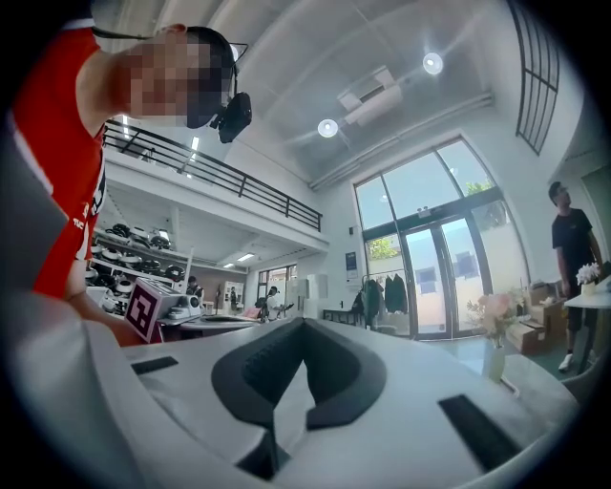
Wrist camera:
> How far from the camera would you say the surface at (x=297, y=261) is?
513.8 centimetres.
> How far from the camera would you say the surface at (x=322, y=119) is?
344.3 centimetres.
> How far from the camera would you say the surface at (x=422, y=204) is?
299.8 centimetres.
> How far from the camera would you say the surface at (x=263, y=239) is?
398.7 centimetres.
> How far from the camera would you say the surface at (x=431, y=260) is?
269.7 centimetres.
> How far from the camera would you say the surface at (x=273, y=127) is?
366.8 centimetres.
